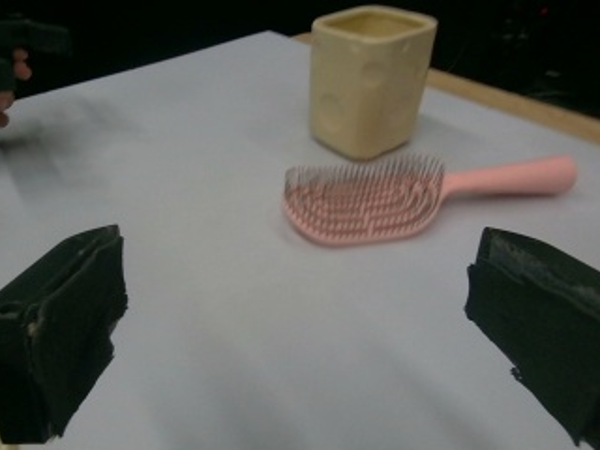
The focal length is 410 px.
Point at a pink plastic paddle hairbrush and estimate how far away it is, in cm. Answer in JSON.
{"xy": [359, 203], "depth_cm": 31.2}
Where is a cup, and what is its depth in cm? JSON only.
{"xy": [372, 44], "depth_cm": 29.9}
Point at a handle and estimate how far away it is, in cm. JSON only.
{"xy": [537, 177], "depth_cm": 30.6}
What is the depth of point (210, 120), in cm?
45.4
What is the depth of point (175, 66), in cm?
58.7
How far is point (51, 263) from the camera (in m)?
0.074
